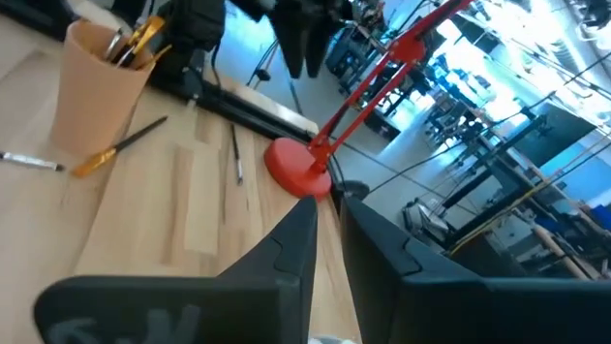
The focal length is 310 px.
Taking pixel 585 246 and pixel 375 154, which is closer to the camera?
pixel 585 246

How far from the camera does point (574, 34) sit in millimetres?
4256

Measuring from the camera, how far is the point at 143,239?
331mm

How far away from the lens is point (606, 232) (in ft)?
7.791

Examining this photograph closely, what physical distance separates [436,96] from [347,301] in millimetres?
5091

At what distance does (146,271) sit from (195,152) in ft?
0.696

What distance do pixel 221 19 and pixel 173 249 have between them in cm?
35.3

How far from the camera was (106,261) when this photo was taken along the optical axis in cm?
29.3

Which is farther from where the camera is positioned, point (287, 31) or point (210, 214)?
point (210, 214)

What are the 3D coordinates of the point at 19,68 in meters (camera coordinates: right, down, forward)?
(-0.353, -0.128, 0.382)

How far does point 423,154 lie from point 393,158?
114.6 centimetres

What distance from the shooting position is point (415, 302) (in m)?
0.051

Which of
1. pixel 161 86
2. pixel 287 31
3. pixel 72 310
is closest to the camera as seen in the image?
pixel 72 310

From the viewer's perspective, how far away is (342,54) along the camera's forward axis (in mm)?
4964

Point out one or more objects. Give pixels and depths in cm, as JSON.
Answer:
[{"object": "yellow-handled brush", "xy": [117, 150], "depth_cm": 38.8}]

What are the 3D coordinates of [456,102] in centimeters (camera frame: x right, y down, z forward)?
(231.0, -106.6, 478.3)

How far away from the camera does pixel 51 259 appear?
0.875 ft

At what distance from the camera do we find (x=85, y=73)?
11.43 inches
